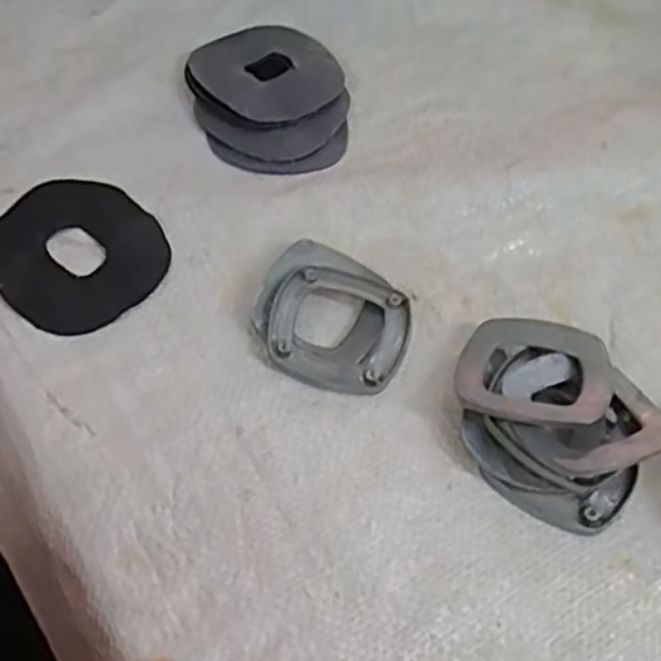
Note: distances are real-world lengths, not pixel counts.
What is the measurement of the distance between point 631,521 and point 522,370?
0.242 feet

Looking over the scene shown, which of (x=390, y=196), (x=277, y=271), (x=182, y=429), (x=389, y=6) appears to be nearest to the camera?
(x=182, y=429)

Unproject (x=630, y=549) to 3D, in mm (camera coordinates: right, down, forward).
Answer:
(120, 88, 312)

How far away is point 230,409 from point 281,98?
185mm

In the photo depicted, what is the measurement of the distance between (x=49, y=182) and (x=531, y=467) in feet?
0.857

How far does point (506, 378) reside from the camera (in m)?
0.324

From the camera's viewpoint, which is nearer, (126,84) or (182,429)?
(182,429)

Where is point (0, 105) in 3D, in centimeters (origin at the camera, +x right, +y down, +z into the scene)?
(-17.3, -11.8, 38.1)

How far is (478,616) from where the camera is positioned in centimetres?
29.1

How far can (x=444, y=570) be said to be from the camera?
0.299 metres

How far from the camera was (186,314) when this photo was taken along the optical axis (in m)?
0.340

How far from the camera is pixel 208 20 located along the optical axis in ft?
1.458

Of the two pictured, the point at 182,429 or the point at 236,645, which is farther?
the point at 182,429

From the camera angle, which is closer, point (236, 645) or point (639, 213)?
point (236, 645)

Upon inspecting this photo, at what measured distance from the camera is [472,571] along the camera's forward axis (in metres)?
0.299

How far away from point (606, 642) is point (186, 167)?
0.285 meters

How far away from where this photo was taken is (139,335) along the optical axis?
1.081ft

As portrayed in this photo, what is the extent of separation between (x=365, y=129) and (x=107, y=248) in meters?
0.161

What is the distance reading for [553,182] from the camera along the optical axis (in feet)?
1.309

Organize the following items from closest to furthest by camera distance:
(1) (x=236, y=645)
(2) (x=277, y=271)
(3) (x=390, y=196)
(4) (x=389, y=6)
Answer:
1. (1) (x=236, y=645)
2. (2) (x=277, y=271)
3. (3) (x=390, y=196)
4. (4) (x=389, y=6)

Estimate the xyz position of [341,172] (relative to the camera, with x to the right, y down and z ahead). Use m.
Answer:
(0.006, -0.084, 0.394)

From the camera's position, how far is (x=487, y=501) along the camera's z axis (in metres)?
0.315

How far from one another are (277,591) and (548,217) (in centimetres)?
23.1
